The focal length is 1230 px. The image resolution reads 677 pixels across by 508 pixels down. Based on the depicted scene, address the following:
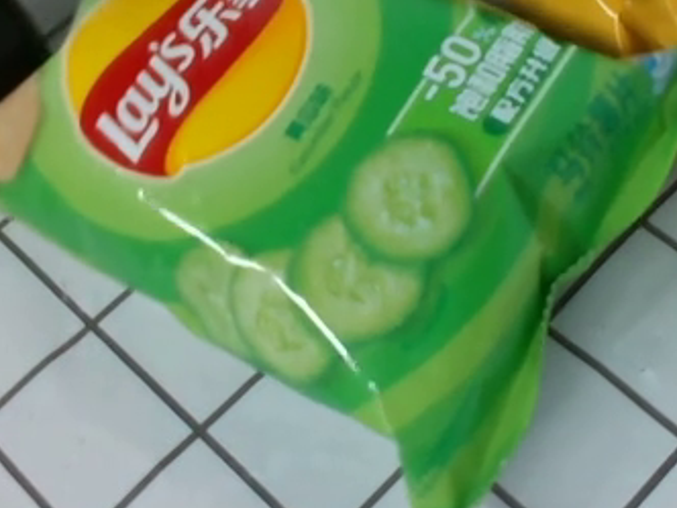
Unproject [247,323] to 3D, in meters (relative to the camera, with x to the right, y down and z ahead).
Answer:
(-0.021, 0.016, 0.295)

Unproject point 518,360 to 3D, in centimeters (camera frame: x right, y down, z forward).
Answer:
(4.2, 2.5, 28.4)

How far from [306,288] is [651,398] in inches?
3.59

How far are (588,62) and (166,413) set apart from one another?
143 millimetres

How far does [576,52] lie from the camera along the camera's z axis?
30.3cm

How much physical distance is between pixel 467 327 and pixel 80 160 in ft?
0.36

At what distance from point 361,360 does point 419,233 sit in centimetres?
3.2

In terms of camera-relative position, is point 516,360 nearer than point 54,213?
Yes

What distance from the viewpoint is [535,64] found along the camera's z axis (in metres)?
0.30

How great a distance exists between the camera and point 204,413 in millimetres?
331

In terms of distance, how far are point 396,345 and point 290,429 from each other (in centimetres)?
5.8

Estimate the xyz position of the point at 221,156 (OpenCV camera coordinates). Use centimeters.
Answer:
(-2.8, -2.4, 30.4)

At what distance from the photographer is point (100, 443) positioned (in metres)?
0.33

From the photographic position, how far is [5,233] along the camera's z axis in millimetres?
376

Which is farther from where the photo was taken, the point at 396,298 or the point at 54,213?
the point at 54,213

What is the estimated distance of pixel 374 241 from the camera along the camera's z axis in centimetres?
28.4

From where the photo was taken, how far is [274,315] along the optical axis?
0.948 ft

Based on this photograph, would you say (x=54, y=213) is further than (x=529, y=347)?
Yes

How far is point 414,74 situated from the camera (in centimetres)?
30.3

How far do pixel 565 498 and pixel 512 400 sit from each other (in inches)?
1.27

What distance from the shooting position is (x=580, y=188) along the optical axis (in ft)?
0.96
